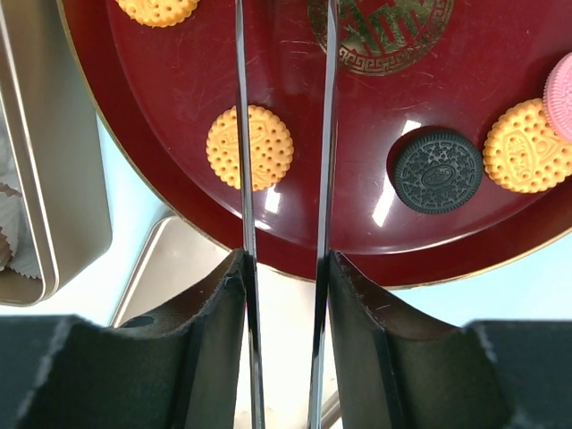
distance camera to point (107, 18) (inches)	7.1
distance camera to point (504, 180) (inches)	7.2
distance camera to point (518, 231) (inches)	7.5
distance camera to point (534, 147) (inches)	6.9
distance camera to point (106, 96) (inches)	7.1
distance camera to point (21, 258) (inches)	8.8
